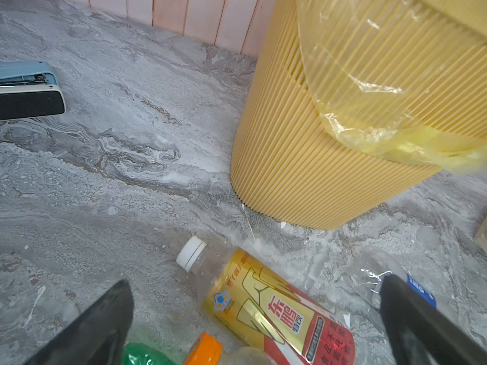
<question>Told to pick the object farther left in the photo, which should the robot choose: the green bottle at <140, 351> or the yellow-and-red labelled bottle at <270, 314>?</question>
<answer>the green bottle</answer>
<question>Should a rope on the green bottle at <140, 351> be pulled leftwards to centre it in the frame?</question>
<answer>no</answer>
